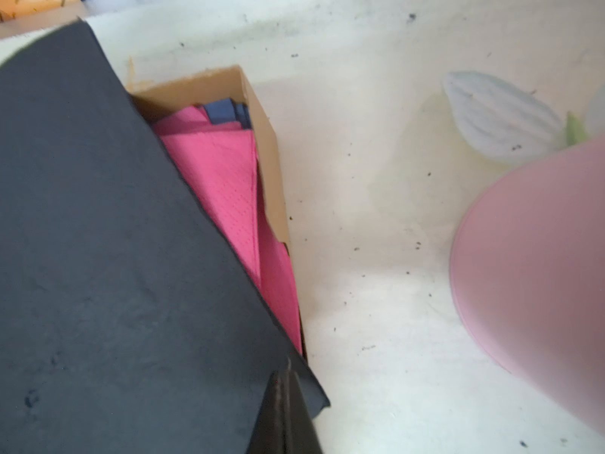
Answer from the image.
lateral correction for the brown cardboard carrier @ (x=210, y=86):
left
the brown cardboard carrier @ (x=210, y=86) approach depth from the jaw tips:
5.2 cm
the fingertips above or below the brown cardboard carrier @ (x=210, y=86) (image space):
below
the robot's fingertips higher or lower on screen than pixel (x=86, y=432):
higher
